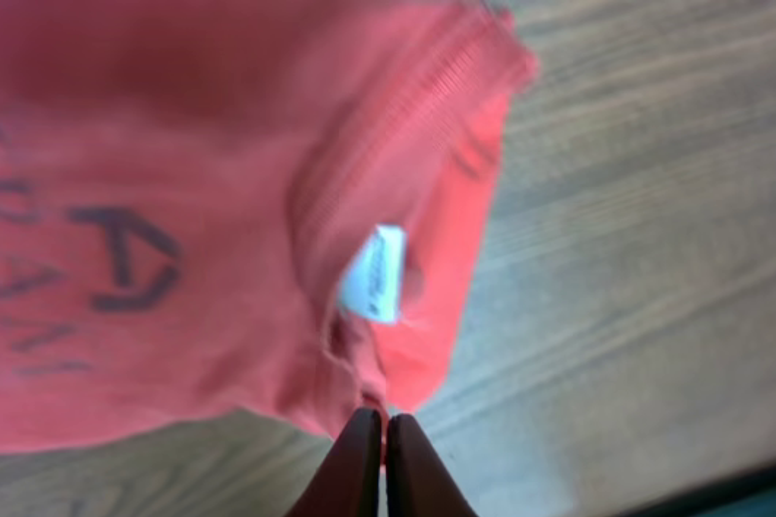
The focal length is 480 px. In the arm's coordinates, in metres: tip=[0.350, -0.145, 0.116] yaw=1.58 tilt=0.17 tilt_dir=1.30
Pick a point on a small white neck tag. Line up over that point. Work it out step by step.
Small white neck tag: at (371, 286)
Spot straight below the gripper: (354, 282)
Error right in the picture ≈ 0.005 m
Error up in the picture ≈ -0.002 m
Picture right, in the arm's axes = (cos(yaw), sin(yaw)) = (cos(1.58), sin(1.58)) = (-0.009, 1.000)
Picture up, in the arm's axes = (-sin(yaw), cos(yaw)) = (-1.000, -0.009)
Move = error right × picture right + error up × picture up = 0.005 × (-0.009, 1.000) + (-0.002) × (-1.000, -0.009) = (0.002, 0.005) m
Goal = tip + move = (0.350, -0.145) + (0.002, 0.005) = (0.352, -0.140) m
Distance to move = √(0.002² + 0.005²) = 0.005 m
Already lined up (within 0.02 m)? 0.005 < 0.02, so yes
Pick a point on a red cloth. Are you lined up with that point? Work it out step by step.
Red cloth: at (176, 146)
Spot straight below the gripper: (354, 282)
Error right in the picture ≈ -0.048 m
Error up in the picture ≈ 0.040 m
Picture right, in the arm's axes = (cos(yaw), sin(yaw)) = (cos(1.58), sin(1.58)) = (-0.009, 1.000)
Picture up, in the arm's axes = (-sin(yaw), cos(yaw)) = (-1.000, -0.009)
Move = error right × picture right + error up × picture up = -0.048 × (-0.009, 1.000) + 0.040 × (-1.000, -0.009) = (-0.040, -0.048) m
Goal = tip + move = (0.350, -0.145) + (-0.040, -0.048) = (0.310, -0.193) m
Distance to move = √((-0.040)² + (-0.048)²) = 0.062 m
Lined up (within 0.02 m)? 0.062 ≥ 0.02, so no
